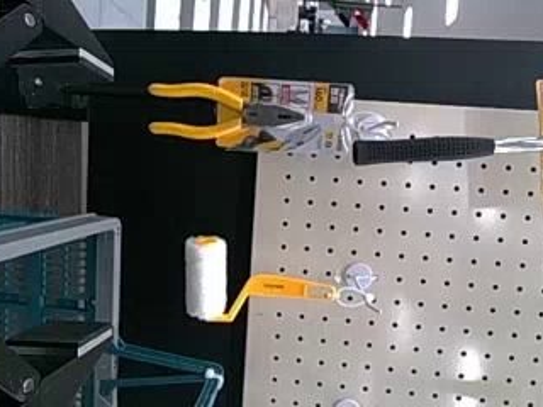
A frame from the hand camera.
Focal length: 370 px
(1) Point to the hammer. It may not be in the frame, in which case answer "None".
Solution: (467, 148)
